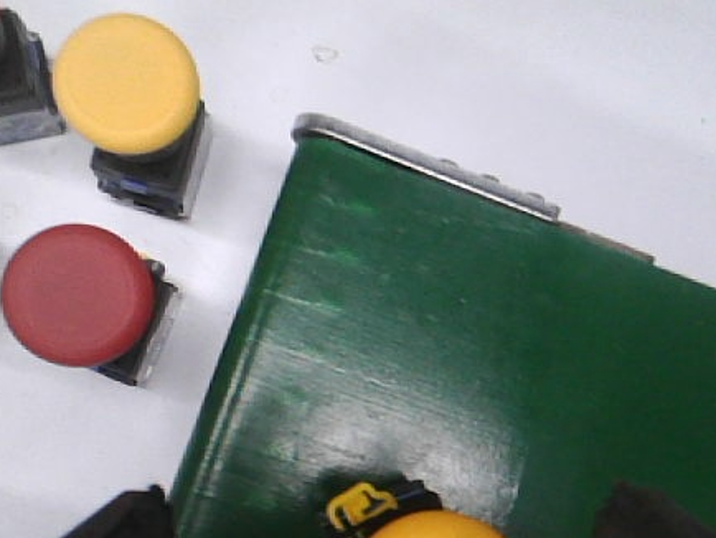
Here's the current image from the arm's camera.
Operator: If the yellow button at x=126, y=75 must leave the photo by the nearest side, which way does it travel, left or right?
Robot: Left.
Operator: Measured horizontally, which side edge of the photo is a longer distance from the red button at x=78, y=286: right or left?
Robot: Right.
